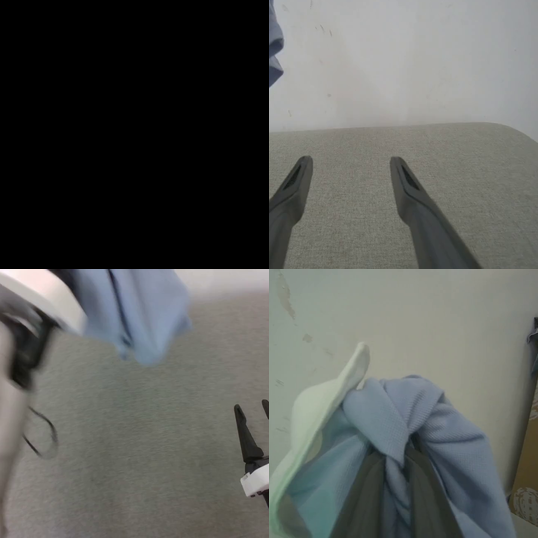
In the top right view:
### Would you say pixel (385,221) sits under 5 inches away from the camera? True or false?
false

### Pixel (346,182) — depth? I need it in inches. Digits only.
11.1

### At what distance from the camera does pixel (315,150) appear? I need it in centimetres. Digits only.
34.5

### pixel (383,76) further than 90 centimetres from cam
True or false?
false

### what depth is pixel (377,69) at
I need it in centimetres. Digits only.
51.6

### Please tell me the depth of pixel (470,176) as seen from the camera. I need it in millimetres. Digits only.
327

